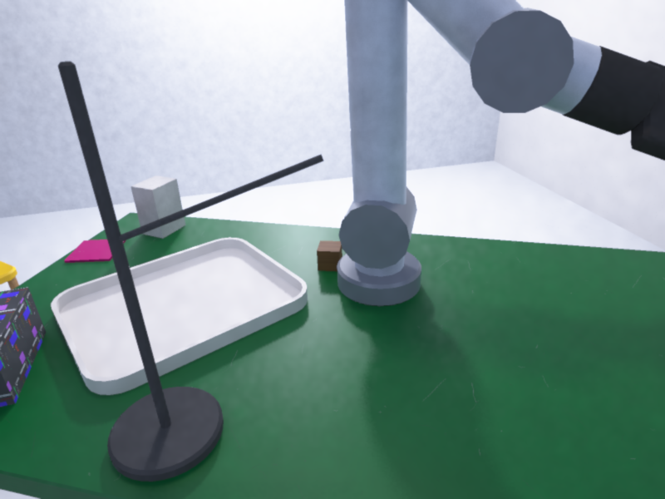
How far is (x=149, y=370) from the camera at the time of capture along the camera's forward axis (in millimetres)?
421

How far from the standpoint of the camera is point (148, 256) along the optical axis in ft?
2.621

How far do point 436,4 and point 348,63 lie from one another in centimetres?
11.8

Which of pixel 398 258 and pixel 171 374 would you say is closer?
pixel 171 374

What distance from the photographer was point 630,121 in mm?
474

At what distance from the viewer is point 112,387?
512 mm

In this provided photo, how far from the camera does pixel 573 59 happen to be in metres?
0.456

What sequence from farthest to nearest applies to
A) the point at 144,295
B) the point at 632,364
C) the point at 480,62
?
1. the point at 144,295
2. the point at 632,364
3. the point at 480,62

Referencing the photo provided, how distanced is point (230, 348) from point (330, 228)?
35.9cm

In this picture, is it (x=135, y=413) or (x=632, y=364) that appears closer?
(x=135, y=413)

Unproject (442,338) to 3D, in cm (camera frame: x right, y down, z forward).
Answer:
(13.7, 11.1, 58.3)

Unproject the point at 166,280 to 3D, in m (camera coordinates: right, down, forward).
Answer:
(-0.254, 0.048, 0.721)

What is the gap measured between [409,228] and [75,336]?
45.2cm

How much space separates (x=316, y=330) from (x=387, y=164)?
0.751 ft

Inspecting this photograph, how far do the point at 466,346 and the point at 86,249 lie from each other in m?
0.653

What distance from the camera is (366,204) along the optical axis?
59.1 centimetres

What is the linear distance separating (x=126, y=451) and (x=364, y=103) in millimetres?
437

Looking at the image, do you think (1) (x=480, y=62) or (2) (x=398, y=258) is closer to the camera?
(1) (x=480, y=62)

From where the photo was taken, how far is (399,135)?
0.571 metres

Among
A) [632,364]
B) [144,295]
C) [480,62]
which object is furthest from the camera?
[144,295]

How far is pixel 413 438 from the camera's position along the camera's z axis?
1.485 ft

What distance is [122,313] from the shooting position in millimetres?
646

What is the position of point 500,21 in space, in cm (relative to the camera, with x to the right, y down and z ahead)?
(15.6, -21.1, 43.6)
